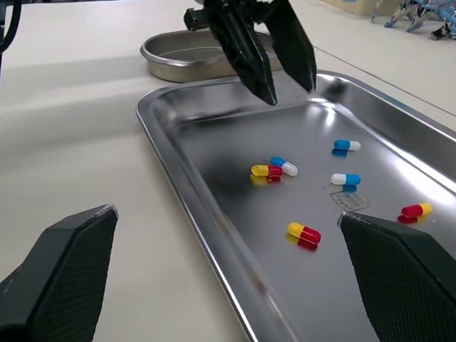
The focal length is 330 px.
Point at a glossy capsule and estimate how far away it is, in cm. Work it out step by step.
Location: (300, 231)
Edges: (289, 226), (320, 239)
Apparent span = √((320 − 289)² + (239 − 226)²) = 34 px
True span ≈ 1.8 cm
Depth = focal length × true span / apparent span = 330 × 1.8 / 34 = 17.5 cm
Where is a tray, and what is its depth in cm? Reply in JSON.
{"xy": [292, 292], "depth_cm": 15.7}
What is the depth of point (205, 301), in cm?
15.1
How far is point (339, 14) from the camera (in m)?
0.60
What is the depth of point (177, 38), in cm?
41.0
